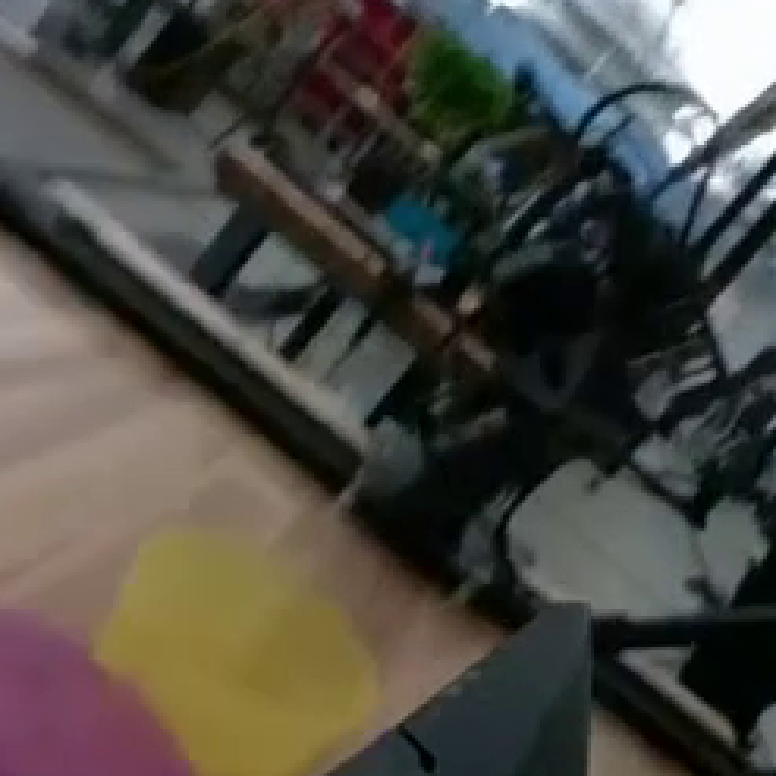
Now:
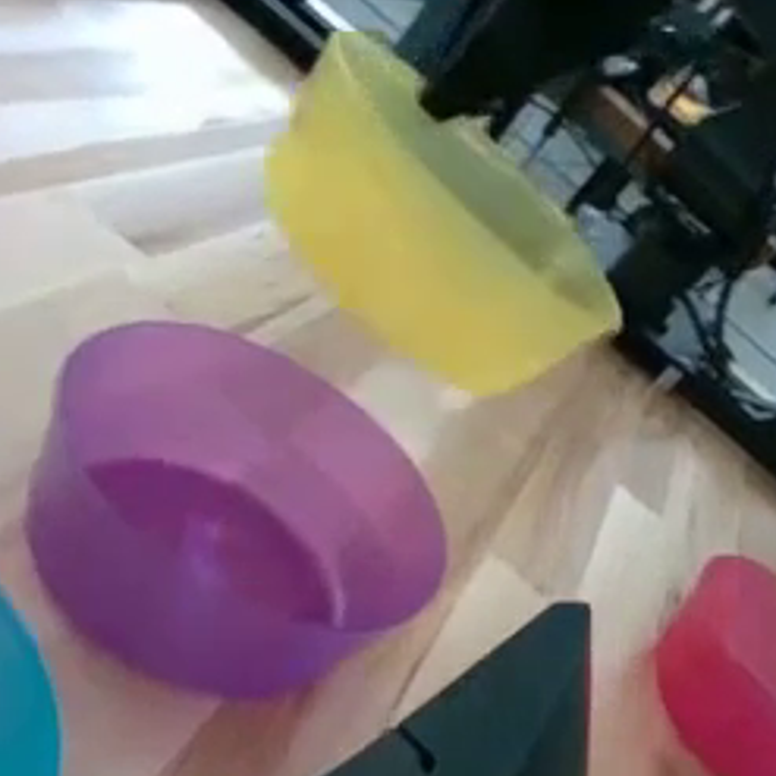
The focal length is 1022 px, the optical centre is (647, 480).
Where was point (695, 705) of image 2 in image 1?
out of view
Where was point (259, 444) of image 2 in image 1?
out of view
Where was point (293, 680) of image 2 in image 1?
out of view
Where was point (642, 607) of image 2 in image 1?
out of view
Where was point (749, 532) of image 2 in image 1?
hidden
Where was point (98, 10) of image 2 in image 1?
out of view
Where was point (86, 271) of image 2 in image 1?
out of view
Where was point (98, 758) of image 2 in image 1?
out of view
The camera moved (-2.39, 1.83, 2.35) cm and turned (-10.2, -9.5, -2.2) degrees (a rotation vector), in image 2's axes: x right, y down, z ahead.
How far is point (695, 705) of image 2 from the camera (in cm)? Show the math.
In image 1: out of view, so can't triangulate
Estimated depth ≈ 42.2 cm
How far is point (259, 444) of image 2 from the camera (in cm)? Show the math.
In image 1: out of view, so can't triangulate
Estimated depth ≈ 34.0 cm
